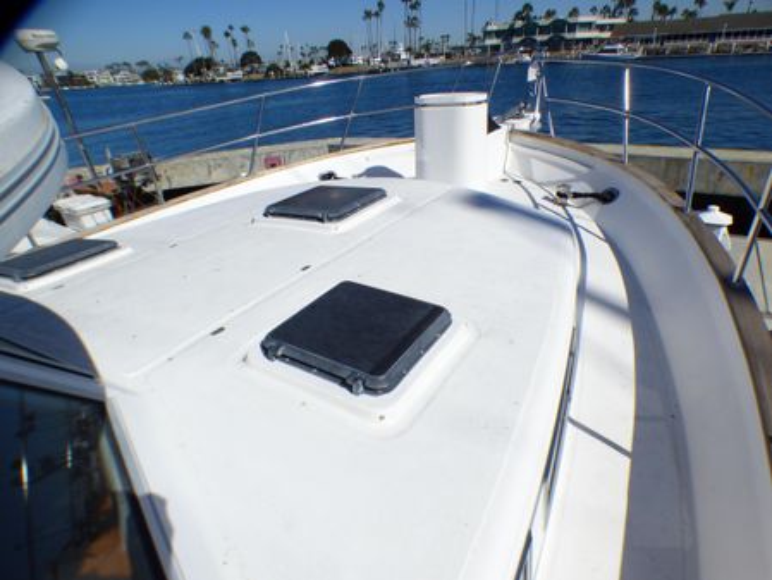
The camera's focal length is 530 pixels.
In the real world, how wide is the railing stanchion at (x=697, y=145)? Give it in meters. 0.027
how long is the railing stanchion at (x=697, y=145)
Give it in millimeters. 630
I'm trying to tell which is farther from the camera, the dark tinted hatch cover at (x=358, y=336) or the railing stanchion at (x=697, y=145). railing stanchion
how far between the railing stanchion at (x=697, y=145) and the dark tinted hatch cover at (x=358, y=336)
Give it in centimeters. 186.7
